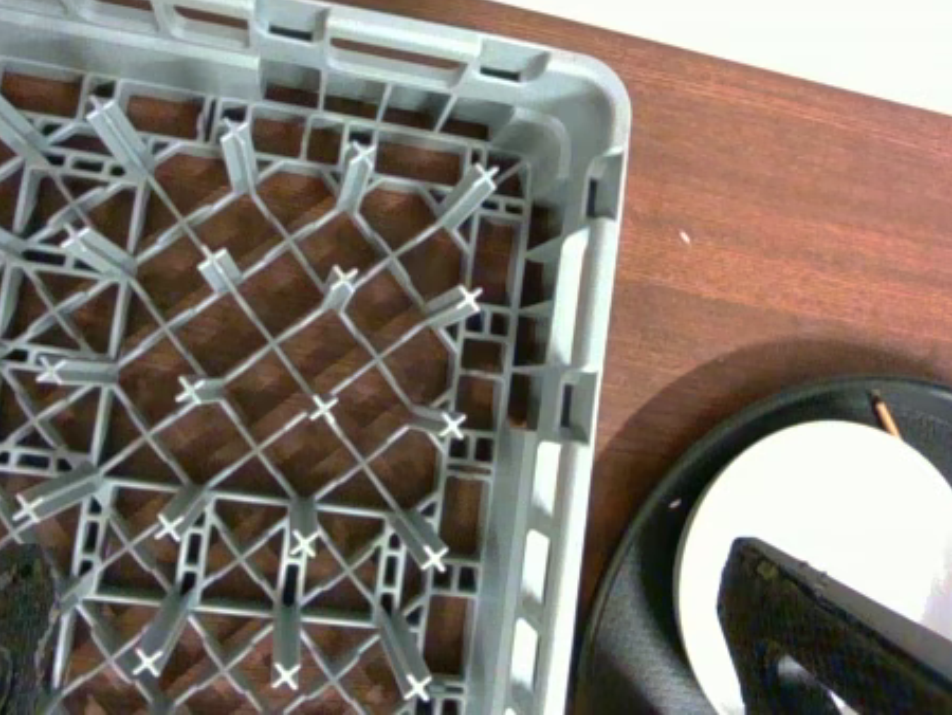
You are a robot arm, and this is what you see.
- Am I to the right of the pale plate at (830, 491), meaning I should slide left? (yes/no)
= no
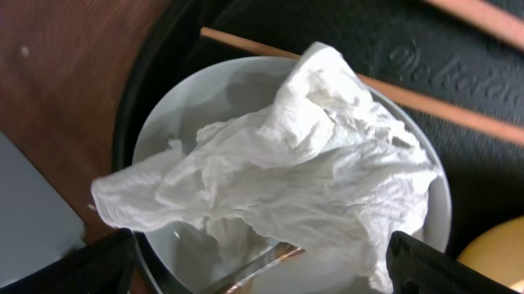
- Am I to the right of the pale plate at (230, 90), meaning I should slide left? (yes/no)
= yes
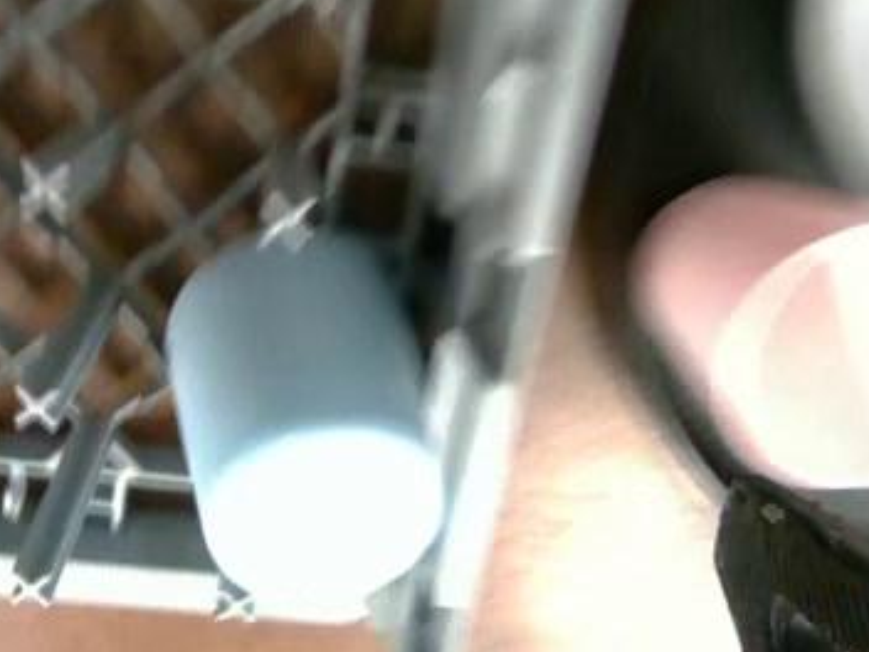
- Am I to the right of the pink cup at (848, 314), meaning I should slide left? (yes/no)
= no
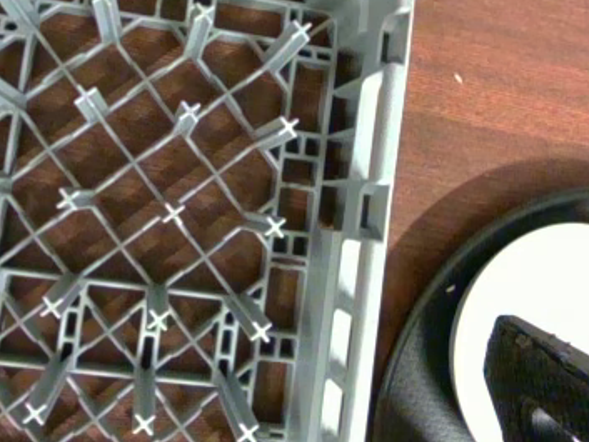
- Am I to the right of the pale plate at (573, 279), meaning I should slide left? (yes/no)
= no
